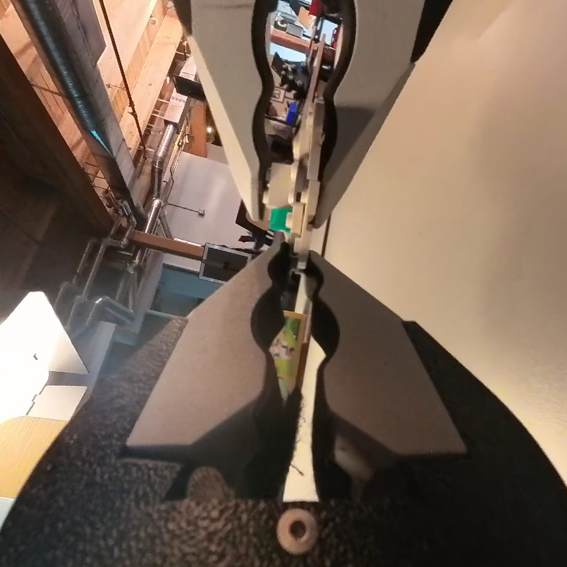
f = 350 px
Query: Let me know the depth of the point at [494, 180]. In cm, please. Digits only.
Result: 17.8
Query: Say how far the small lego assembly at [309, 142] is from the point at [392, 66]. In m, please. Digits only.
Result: 0.034
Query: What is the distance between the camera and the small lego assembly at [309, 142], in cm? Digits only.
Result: 10.9
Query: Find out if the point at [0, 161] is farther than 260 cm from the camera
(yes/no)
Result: Yes.
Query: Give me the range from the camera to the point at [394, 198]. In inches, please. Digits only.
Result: 12.3
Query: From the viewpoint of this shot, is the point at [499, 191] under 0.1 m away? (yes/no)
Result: No.
